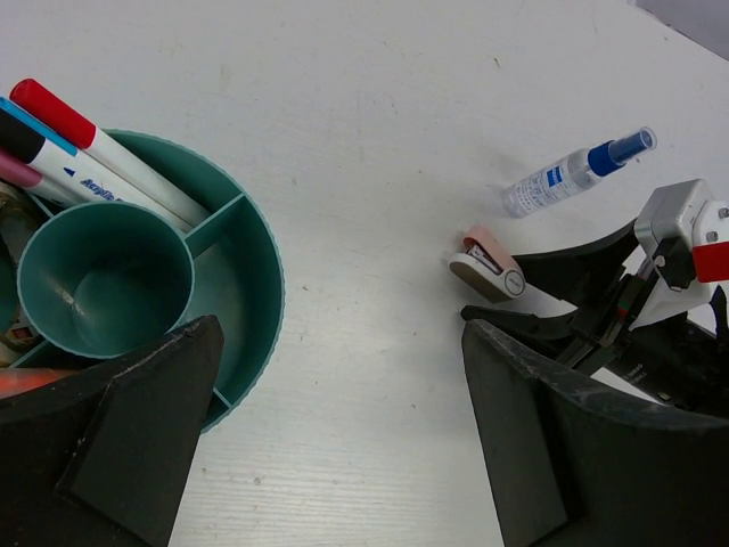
To center the gripper on the small blue-capped bottle, go left or right?

right

On which side, left or right, of the fingers is the teal cup located at (107, 270)?

left

How much approach distance remains between the fingertips and the small blue-capped bottle in cm? Round it. Write numbers in words.

twenty centimetres

